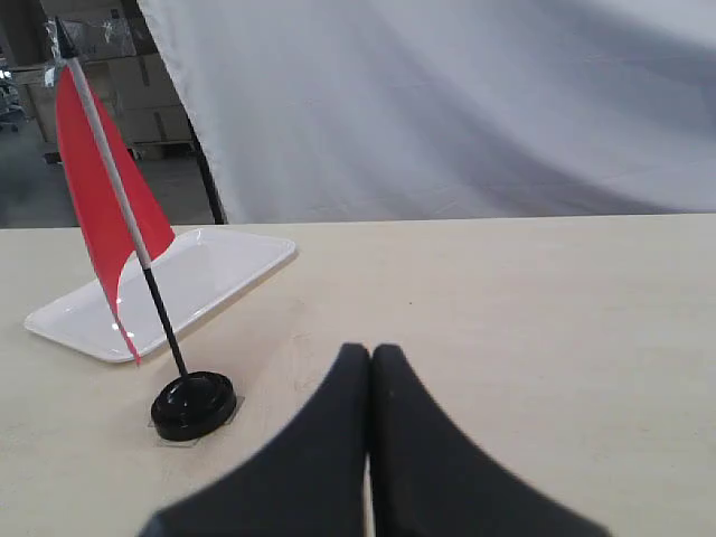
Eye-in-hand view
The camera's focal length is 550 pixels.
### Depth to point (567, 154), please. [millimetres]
1033 millimetres

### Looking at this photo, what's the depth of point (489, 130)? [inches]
41.1 inches

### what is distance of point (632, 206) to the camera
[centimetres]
104.1 centimetres

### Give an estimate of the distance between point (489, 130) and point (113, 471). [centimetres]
86.2 centimetres

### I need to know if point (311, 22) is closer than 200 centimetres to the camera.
yes

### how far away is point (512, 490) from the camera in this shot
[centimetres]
6.6 centimetres

